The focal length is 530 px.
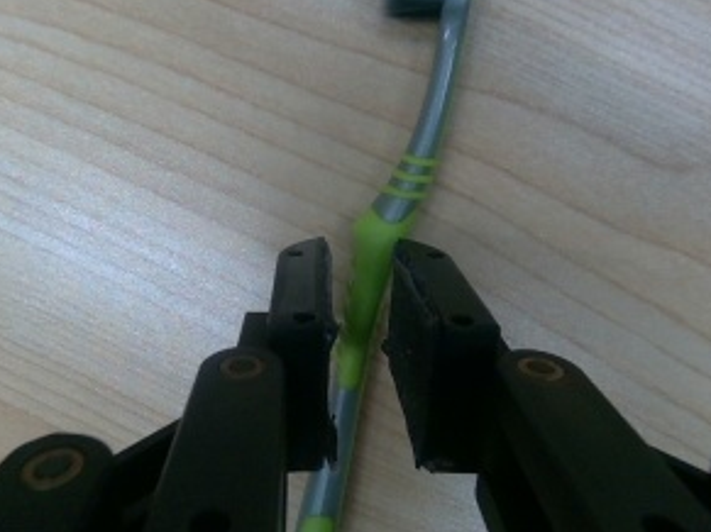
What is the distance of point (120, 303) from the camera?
0.121 m

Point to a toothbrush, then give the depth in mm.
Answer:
[426, 125], 110 mm

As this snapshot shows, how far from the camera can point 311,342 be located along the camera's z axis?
0.076 meters

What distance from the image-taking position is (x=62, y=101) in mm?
112

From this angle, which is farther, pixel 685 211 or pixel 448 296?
pixel 685 211

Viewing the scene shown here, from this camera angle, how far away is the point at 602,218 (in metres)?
0.120

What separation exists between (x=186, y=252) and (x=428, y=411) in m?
0.069

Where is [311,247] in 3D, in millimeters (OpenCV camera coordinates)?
(-9, -4, 102)

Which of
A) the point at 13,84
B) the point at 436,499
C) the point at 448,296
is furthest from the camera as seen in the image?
the point at 436,499

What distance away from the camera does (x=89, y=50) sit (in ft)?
0.363

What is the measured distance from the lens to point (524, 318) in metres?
0.124

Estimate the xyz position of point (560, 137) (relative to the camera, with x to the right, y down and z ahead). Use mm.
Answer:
(43, -27, 117)

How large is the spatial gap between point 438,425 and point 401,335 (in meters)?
0.016

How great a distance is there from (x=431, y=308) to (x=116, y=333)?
0.082m

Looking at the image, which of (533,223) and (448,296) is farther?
(533,223)

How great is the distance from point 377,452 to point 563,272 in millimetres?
60

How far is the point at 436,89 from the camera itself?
11.0 cm

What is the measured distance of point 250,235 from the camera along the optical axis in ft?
0.391
